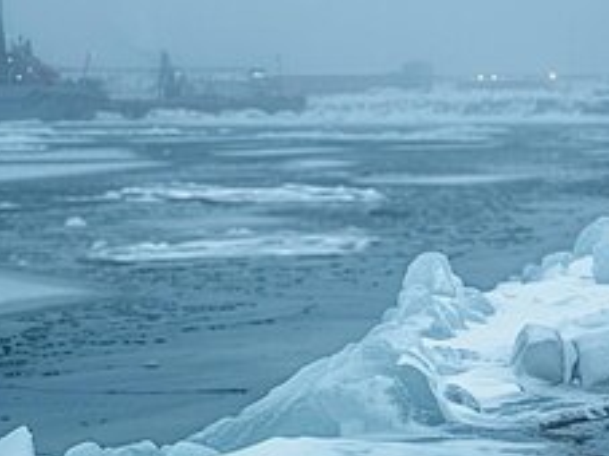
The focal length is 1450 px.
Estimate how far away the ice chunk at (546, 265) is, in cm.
982.0
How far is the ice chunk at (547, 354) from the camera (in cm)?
557.8
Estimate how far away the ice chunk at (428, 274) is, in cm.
788.5
